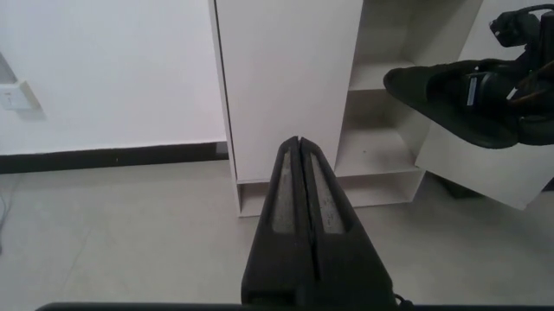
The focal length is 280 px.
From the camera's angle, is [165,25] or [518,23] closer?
[518,23]

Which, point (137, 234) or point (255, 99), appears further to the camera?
point (137, 234)

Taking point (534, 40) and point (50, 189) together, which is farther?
point (50, 189)

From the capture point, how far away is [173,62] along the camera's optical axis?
2.221ft

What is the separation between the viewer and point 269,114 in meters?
0.520

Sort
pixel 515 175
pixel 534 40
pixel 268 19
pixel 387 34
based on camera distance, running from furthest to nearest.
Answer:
pixel 387 34, pixel 515 175, pixel 268 19, pixel 534 40

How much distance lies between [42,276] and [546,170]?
102.3 centimetres

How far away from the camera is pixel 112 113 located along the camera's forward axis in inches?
28.96

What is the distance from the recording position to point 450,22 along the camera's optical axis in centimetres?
51.9

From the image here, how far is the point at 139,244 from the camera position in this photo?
2.125ft

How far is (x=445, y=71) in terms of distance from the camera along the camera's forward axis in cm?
34.6

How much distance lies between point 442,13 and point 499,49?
5.36 inches

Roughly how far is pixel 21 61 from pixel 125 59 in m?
0.229

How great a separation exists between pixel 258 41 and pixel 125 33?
1.240 feet

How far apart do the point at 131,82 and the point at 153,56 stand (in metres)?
0.092

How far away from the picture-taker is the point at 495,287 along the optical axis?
0.585 meters

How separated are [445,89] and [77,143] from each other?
2.853ft

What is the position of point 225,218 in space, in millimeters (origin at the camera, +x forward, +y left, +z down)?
(705, 121, 144)

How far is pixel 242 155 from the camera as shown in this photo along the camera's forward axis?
1.872ft

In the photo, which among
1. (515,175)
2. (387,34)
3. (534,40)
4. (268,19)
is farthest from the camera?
(387,34)

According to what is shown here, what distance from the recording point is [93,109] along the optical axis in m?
0.724

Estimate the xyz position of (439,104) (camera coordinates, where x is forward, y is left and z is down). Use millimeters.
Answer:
(338, -201, -68)

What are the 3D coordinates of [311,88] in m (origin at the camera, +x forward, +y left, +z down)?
(0.499, -0.066, -0.128)
